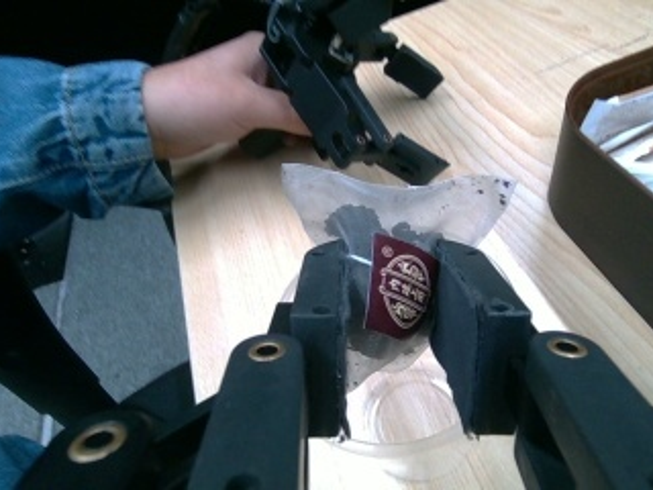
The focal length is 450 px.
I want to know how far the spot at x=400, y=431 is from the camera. 7.6 in.
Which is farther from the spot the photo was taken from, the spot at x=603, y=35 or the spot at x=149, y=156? The spot at x=603, y=35.
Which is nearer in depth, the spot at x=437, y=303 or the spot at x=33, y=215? The spot at x=437, y=303.
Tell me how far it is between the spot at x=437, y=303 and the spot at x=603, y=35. 13.9 in.
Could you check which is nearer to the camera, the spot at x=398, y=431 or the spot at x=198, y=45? The spot at x=398, y=431.
